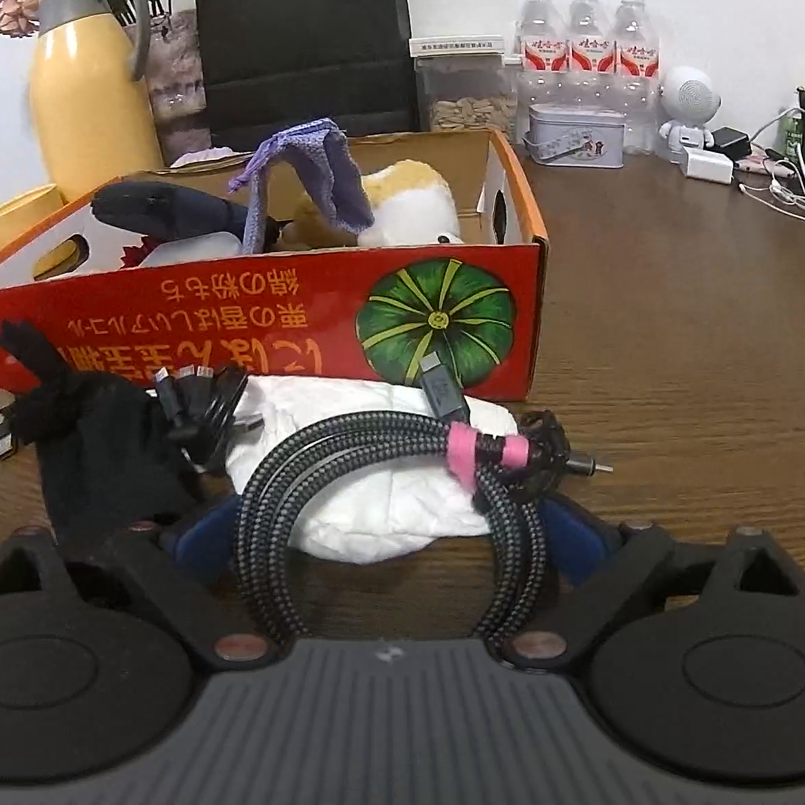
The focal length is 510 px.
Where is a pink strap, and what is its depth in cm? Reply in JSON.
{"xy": [460, 436], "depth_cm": 14.4}
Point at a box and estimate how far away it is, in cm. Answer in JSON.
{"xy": [358, 313], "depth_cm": 18.7}
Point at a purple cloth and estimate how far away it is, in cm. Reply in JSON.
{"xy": [316, 149], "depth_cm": 19.4}
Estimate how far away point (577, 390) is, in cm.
21.3
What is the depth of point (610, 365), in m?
0.224
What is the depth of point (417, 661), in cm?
5.4
